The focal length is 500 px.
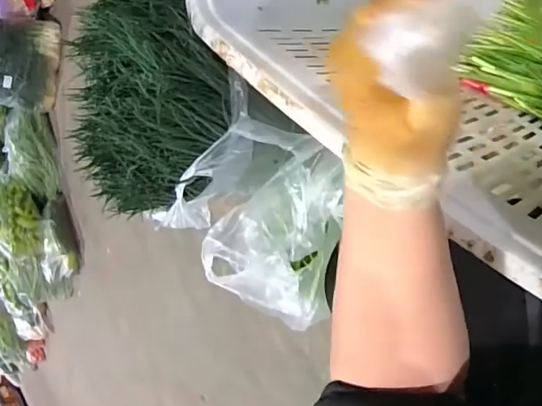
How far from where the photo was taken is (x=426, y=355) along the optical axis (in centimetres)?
29.9

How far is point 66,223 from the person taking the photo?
1.895m

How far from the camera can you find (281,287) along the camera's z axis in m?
0.824

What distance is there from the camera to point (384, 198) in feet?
0.875

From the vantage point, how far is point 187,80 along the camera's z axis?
60.1 cm

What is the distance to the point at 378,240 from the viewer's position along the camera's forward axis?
280mm

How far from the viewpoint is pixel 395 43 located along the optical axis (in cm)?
17.6
